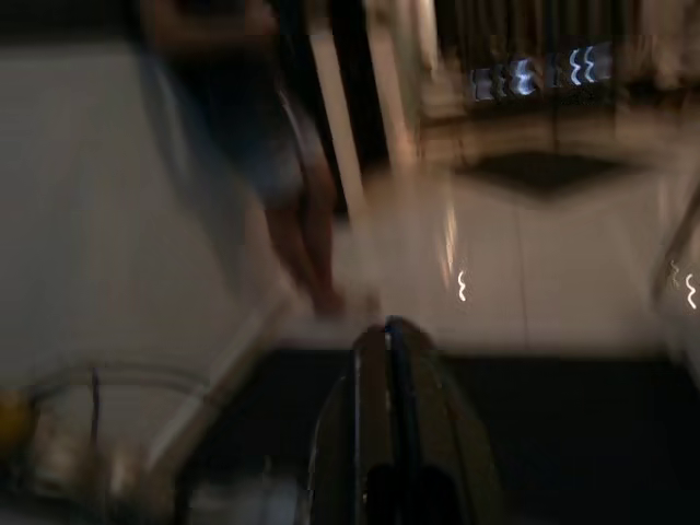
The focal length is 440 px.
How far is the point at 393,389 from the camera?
8.2 centimetres

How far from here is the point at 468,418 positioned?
79 millimetres

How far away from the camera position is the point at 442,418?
0.253ft

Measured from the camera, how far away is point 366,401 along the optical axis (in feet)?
0.266

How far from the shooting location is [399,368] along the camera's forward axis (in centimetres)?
8.7

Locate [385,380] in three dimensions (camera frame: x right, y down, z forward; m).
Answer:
(0.007, 0.024, 0.085)

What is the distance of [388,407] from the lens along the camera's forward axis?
0.080 meters

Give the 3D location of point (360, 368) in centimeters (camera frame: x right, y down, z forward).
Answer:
(0.2, 2.2, 8.9)

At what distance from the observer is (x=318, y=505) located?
0.069m

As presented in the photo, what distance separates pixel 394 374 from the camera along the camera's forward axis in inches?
3.39

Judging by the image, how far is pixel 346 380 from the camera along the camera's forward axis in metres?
0.089

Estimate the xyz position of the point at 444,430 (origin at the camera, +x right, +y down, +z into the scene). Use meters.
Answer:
(0.016, 0.030, 0.075)
